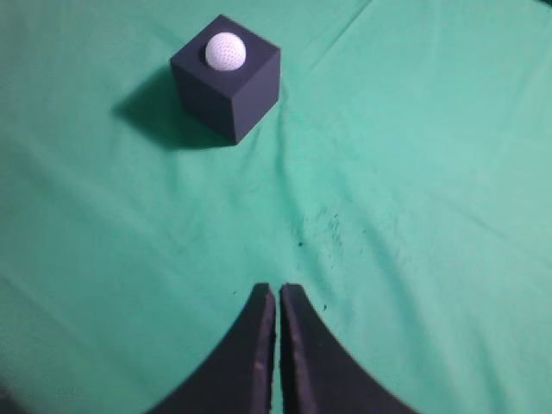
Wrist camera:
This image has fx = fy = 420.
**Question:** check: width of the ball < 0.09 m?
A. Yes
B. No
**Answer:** A

